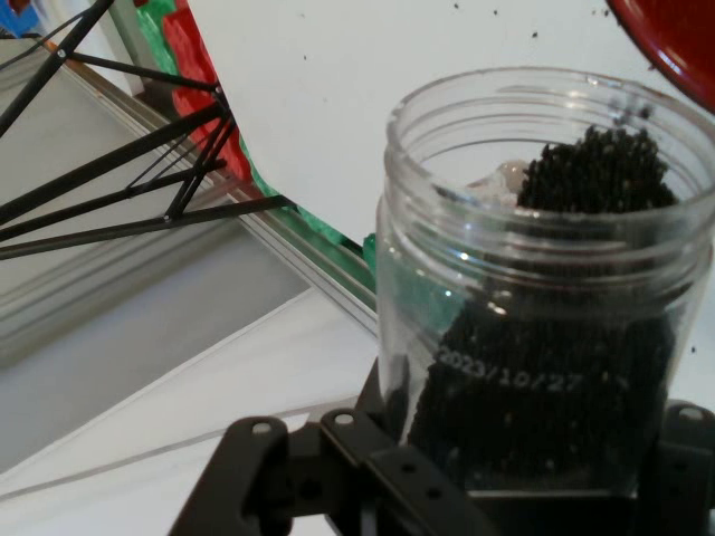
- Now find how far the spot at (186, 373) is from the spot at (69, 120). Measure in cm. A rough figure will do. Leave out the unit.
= 120
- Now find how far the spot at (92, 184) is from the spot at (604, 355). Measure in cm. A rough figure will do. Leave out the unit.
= 133
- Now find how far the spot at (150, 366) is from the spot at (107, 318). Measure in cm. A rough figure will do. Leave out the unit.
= 16
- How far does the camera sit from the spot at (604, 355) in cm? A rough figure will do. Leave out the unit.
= 11
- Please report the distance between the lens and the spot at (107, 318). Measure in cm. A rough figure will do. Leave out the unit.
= 102
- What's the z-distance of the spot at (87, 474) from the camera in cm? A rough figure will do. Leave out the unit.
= 78
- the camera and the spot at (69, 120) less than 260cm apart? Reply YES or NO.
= YES.
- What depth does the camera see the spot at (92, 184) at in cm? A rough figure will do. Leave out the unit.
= 131
